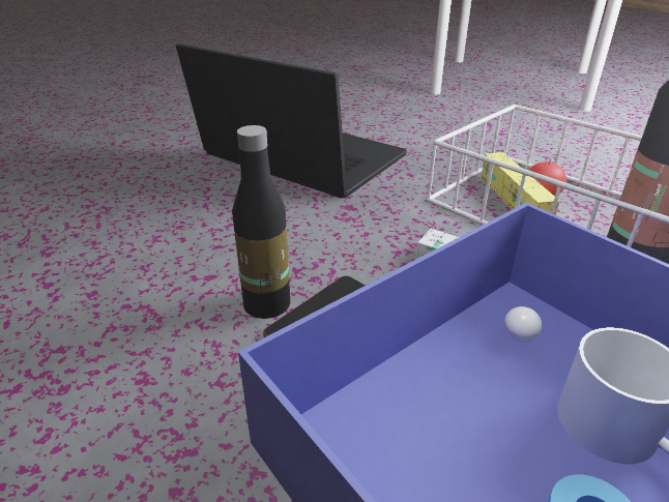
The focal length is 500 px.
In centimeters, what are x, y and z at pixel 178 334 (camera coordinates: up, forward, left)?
(-9.9, 58.9, 18.4)

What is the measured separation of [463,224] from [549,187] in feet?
0.548

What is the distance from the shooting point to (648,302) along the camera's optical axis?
1.745 ft

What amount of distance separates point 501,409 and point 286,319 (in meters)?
0.255

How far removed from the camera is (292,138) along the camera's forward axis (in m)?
0.845

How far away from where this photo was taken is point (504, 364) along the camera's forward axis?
551 mm

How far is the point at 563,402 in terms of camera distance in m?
0.486

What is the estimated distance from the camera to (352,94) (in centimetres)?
135.5

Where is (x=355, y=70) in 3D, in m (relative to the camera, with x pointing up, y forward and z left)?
(0.572, 1.559, -0.067)

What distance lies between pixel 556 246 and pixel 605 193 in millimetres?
376

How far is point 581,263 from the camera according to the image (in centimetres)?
57.7

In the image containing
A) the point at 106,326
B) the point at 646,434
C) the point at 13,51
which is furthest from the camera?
the point at 13,51

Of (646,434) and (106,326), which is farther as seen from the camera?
(106,326)

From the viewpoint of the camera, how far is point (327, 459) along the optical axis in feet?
1.082

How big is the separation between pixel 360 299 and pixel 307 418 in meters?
0.130

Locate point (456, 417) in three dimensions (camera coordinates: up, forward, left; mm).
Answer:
(-162, 495, -119)

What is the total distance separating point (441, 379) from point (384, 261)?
8.66 inches

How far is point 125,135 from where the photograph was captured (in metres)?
1.107

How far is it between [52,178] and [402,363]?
0.759 m

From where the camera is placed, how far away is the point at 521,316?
56.0 centimetres

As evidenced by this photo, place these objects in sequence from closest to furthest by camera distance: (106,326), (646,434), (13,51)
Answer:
(646,434)
(106,326)
(13,51)
